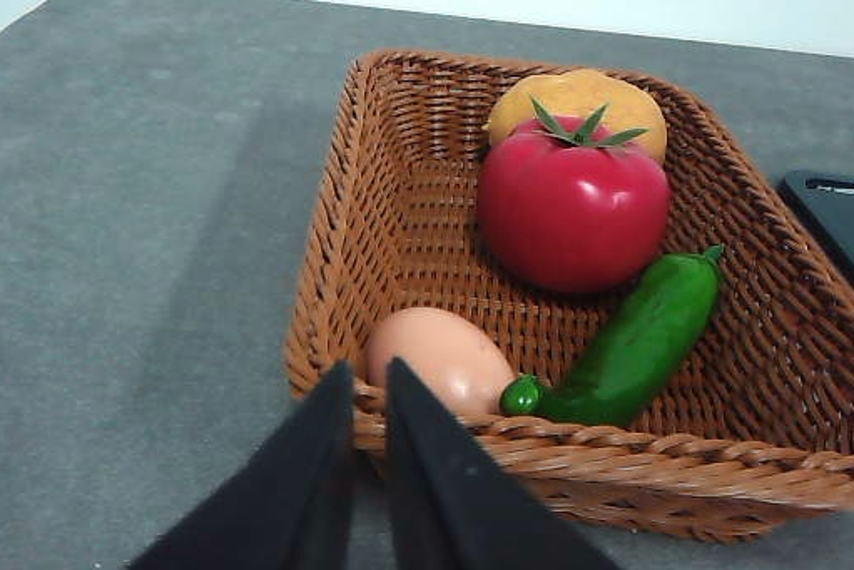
Query: Suppose the frame were flipped horizontally; would the green cucumber seen at (639, 335) then be rightward of the egg seen at (438, 356)?
Result: No
Query: Ranking the objects by how close they appear to the image's bottom edge, closest first, does the red tomato seen at (574, 206) rank above the egg seen at (438, 356)?
Result: No
Query: Which is horizontally closer to the left edge of the image, the red tomato seen at (574, 206) or the egg seen at (438, 356)?
Result: The egg
